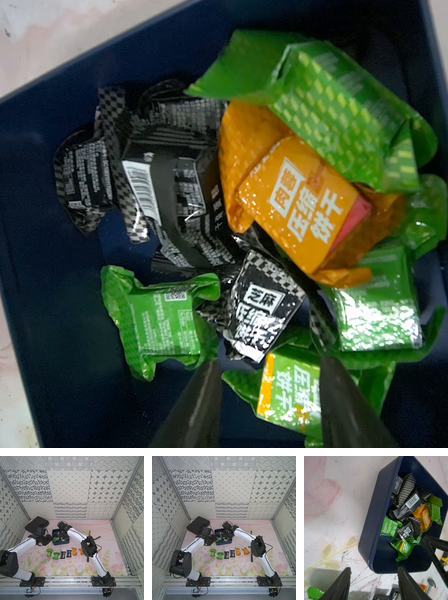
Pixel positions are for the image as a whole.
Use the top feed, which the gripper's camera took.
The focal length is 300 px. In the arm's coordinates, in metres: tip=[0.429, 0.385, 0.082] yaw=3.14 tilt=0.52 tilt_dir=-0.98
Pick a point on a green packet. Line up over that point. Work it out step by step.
Green packet: at (289, 393)
Spot straight below the gripper: (298, 318)
Error right in the image ≈ -0.001 m
Error up in the image ≈ -0.028 m
Image right, in the arm's axes = (cos(yaw), sin(yaw)) = (cos(3.14), sin(3.14)) = (-1.000, 0.002)
Image up, in the arm's axes = (-sin(yaw), cos(yaw)) = (-0.002, -1.000)
Move = error right × image right + error up × image up = -0.001 × (-1.000, 0.002) + (-0.028) × (-0.002, -1.000) = (0.001, 0.028) m
Goal = tip + move = (0.429, 0.385) + (0.001, 0.028) = (0.430, 0.413) m
Length of the move = √(0.001² + 0.028²) = 0.028 m
Lined up to begin with (within 0.02 m)? 0.028 ≥ 0.02, so no
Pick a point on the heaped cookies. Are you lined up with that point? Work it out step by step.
Heaped cookies: at (296, 203)
Spot straight below the gripper: (298, 318)
Error right in the image ≈ 0.006 m
Error up in the image ≈ 0.051 m
Image right, in the arm's axes = (cos(yaw), sin(yaw)) = (cos(3.14), sin(3.14)) = (-1.000, 0.002)
Image up, in the arm's axes = (-sin(yaw), cos(yaw)) = (-0.002, -1.000)
Move = error right × image right + error up × image up = 0.006 × (-1.000, 0.002) + 0.051 × (-0.002, -1.000) = (-0.006, -0.051) m
Goal = tip + move = (0.429, 0.385) + (-0.006, -0.051) = (0.423, 0.334) m
Length of the move = √((-0.006)² + (-0.051)²) = 0.051 m
Lined up (within 0.02 m)? 0.051 ≥ 0.02, so no
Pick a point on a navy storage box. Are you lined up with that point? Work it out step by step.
Navy storage box: at (30, 268)
Spot straight below the gripper: (298, 318)
Error right in the image ≈ -0.123 m
Error up in the image ≈ 0.021 m
Image right, in the arm's axes = (cos(yaw), sin(yaw)) = (cos(3.14), sin(3.14)) = (-1.000, 0.002)
Image up, in the arm's axes = (-sin(yaw), cos(yaw)) = (-0.002, -1.000)
Move = error right × image right + error up × image up = -0.123 × (-1.000, 0.002) + 0.021 × (-0.002, -1.000) = (0.123, -0.021) m
Goal = tip + move = (0.429, 0.385) + (0.123, -0.021) = (0.552, 0.364) m
Length of the move = √(0.123² + (-0.021)²) = 0.125 m
Lined up (within 0.02 m)? 0.125 ≥ 0.02, so no
